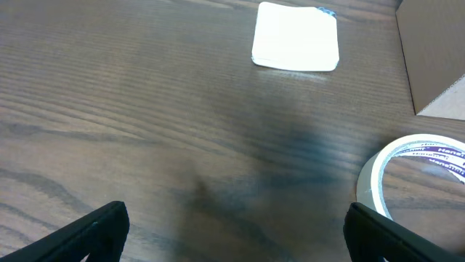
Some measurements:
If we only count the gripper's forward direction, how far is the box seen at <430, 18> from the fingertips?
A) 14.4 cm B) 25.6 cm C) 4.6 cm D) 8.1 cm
A
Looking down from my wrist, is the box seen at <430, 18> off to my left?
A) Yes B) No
B
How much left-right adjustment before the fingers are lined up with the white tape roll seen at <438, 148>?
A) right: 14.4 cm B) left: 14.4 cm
A
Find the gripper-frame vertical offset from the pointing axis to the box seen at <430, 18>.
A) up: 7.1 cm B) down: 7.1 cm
A
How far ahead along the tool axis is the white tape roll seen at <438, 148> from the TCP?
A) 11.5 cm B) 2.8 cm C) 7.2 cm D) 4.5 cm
C
